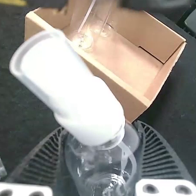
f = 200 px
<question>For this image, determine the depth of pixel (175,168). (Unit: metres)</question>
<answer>0.086</answer>
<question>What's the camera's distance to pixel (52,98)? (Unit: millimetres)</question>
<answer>80</answer>
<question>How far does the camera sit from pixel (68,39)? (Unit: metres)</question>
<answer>0.258</answer>
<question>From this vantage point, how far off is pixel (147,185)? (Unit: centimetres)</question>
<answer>7.7</answer>
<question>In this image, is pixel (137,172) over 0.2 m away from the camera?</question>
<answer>No</answer>
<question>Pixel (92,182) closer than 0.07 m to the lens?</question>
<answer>No</answer>
